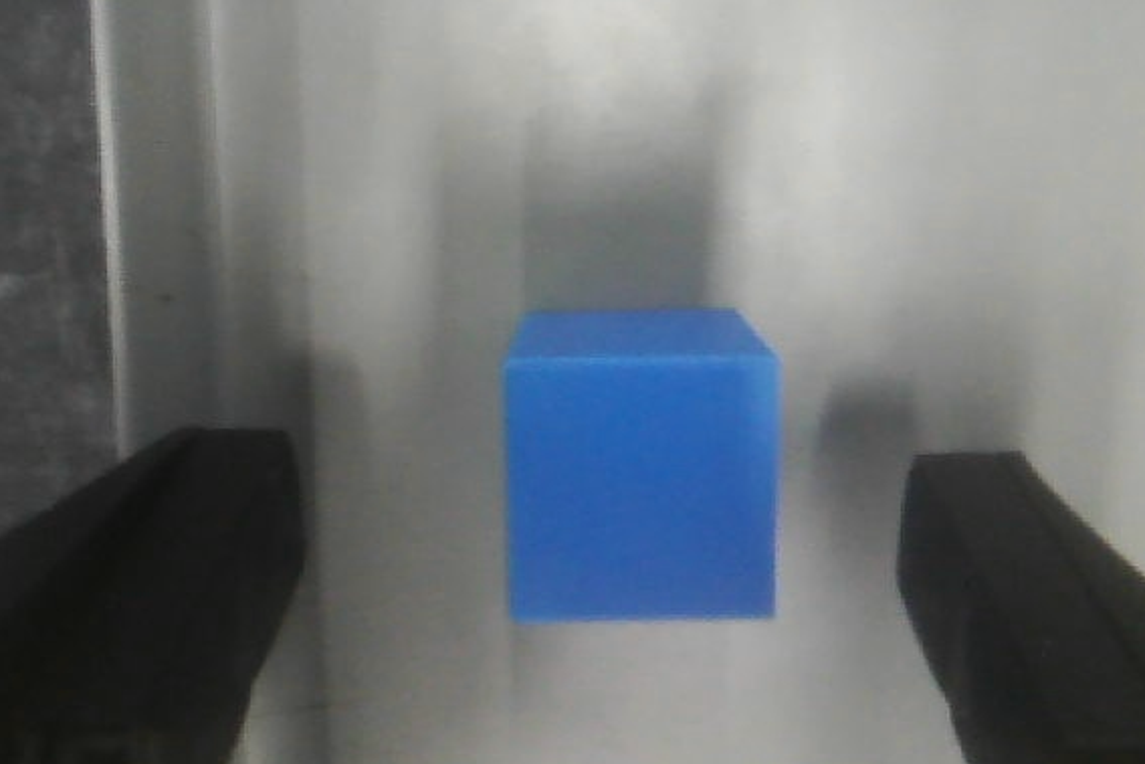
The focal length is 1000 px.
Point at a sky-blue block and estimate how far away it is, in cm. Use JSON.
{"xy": [643, 413], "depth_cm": 12.2}
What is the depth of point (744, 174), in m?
0.152
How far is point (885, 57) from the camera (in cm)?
15.0
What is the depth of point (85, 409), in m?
0.159
